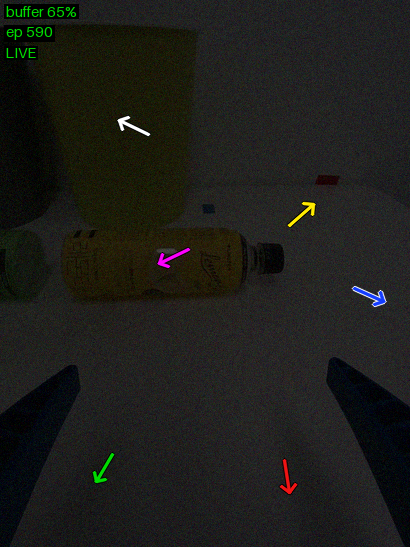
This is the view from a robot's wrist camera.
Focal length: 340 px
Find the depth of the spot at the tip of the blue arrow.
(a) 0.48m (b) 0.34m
b

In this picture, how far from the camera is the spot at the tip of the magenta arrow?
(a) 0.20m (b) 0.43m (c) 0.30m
c

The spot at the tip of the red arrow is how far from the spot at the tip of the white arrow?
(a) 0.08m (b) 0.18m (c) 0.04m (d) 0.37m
d

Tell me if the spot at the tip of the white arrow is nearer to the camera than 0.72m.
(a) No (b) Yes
b

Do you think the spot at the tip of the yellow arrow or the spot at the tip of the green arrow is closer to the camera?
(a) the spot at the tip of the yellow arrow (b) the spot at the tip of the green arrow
b

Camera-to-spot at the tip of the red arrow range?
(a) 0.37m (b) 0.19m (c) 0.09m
b

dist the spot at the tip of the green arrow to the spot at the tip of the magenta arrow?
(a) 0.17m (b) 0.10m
a

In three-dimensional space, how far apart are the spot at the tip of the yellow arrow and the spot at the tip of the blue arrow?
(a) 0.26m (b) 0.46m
a

